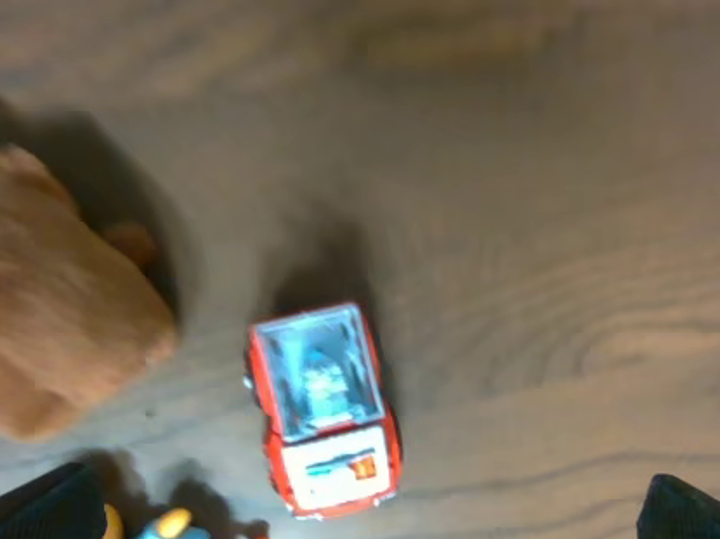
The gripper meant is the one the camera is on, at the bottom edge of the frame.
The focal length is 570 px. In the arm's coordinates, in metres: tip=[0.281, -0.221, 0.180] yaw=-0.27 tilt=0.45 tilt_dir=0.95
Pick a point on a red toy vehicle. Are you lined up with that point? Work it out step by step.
Red toy vehicle: pixel (311, 363)
Going straight down, the gripper lands at: (312, 399)
Gap right in the image ≈ 0.000 m
Gap up in the image ≈ 0.014 m
Image right, in the arm's axes = (cos(yaw), sin(yaw)) = (cos(-0.27), sin(-0.27)) = (0.964, -0.267)
Image up, in the arm's axes = (-sin(yaw), cos(yaw)) = (0.267, 0.964)
Move = gap right × image right + gap up × image up = 0.000 × (0.964, -0.267) + 0.014 × (0.267, 0.964) = (0.004, 0.013) m
Goal = tip + move = (0.281, -0.221) + (0.004, 0.013) = (0.285, -0.208) m
Length of the move = √(0.004² + 0.013²) = 0.014 m
Lined up (within 0.02 m)? 0.014 < 0.02, so yes
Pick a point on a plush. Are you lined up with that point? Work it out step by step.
Plush: pixel (33, 314)
Going straight down, the gripper lands at: (312, 399)
Gap right in the image ≈ -0.099 m
Gap up in the image ≈ 0.032 m
Image right, in the arm's axes = (cos(yaw), sin(yaw)) = (cos(-0.27), sin(-0.27)) = (0.964, -0.267)
Image up, in the arm's axes = (-sin(yaw), cos(yaw)) = (0.267, 0.964)
Move = gap right × image right + gap up × image up = -0.099 × (0.964, -0.267) + 0.032 × (0.267, 0.964) = (-0.087, 0.057) m
Goal = tip + move = (0.281, -0.221) + (-0.087, 0.057) = (0.194, -0.164) m
Length of the move = √((-0.087)² + 0.057²) = 0.104 m
Lined up (within 0.02 m)? 0.104 ≥ 0.02, so no
